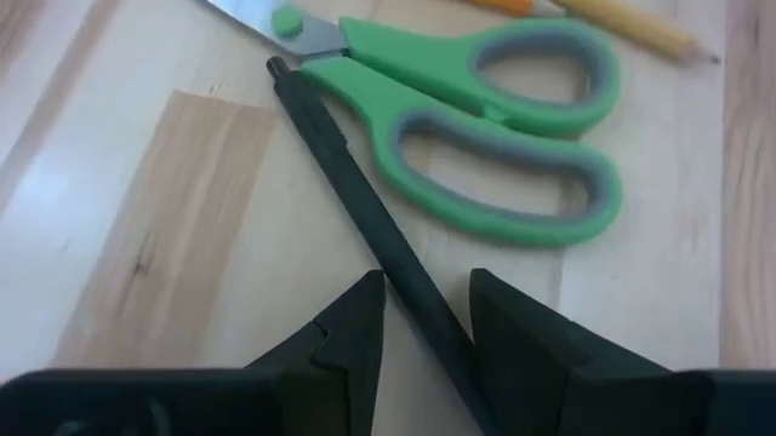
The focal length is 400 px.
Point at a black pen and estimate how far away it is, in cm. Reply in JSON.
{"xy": [365, 206], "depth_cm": 10.7}
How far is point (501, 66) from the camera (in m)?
0.124
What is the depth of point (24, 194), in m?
0.114
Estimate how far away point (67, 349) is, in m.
0.103
